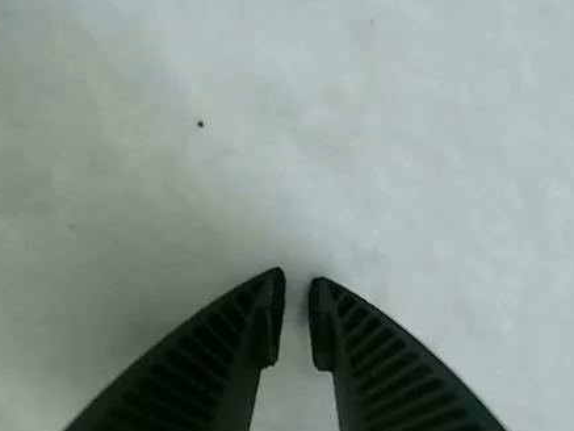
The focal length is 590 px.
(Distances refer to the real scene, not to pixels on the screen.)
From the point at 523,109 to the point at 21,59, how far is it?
0.325 ft

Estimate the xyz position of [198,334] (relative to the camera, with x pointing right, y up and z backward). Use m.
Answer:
(-0.016, -0.022, -0.111)

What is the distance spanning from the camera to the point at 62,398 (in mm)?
144

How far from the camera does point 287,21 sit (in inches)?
4.50

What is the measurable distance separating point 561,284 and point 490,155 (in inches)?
1.32

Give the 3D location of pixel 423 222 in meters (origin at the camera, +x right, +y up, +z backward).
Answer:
(0.029, -0.002, -0.124)

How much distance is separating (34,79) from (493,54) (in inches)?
3.54

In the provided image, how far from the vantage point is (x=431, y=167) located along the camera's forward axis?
120 millimetres

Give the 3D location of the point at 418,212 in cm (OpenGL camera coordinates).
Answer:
(2.8, 0.1, -12.3)

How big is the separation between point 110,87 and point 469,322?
0.091 m

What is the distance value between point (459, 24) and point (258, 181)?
5.0 centimetres

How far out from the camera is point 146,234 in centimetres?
13.0

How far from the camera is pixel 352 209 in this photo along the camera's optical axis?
0.124m

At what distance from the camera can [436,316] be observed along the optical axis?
130mm

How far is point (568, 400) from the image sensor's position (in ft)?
0.438

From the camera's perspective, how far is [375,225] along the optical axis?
125mm

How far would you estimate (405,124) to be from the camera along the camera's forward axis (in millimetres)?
118

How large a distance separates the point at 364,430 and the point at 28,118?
0.293 ft
